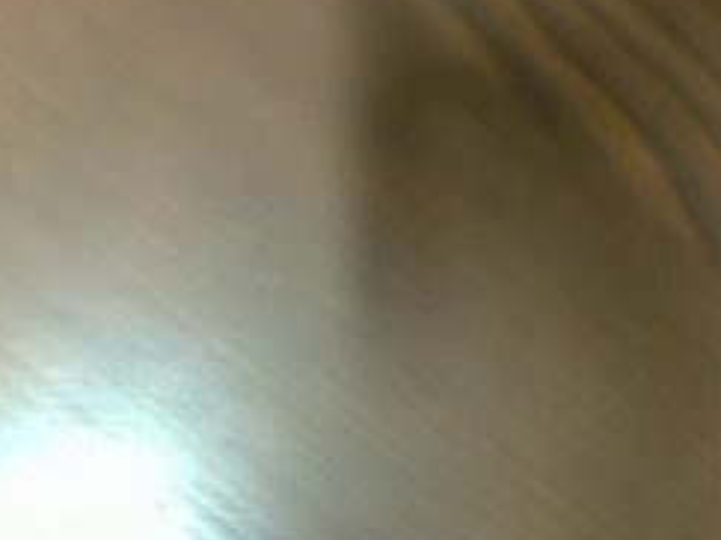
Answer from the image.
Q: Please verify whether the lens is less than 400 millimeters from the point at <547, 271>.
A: yes
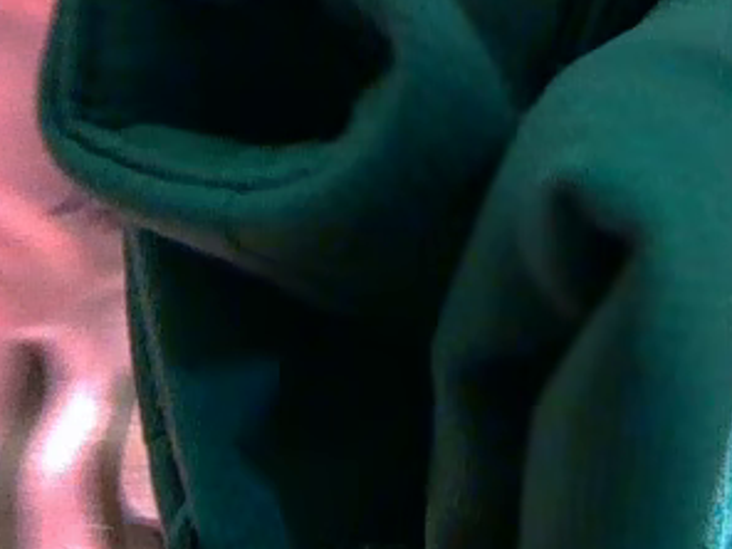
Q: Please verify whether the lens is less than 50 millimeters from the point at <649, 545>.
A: no
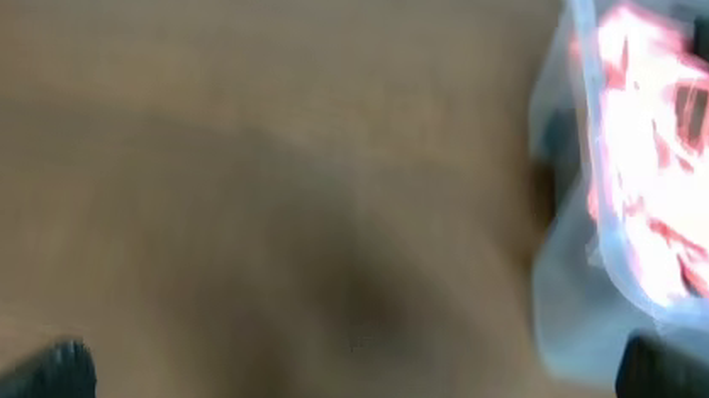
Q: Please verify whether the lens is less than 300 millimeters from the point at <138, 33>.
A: no
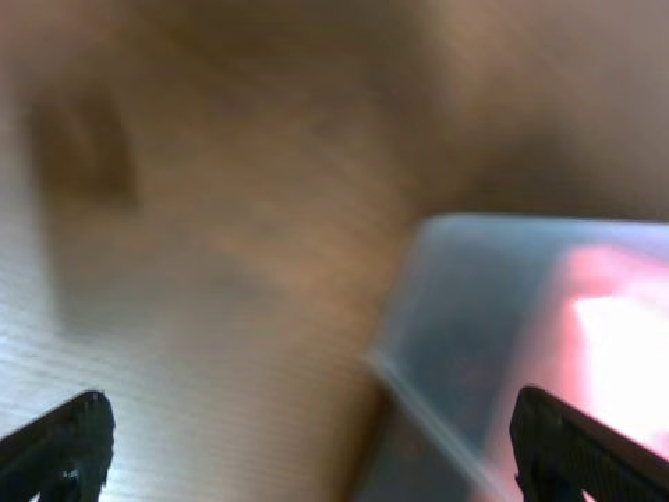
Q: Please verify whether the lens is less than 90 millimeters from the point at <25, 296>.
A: no
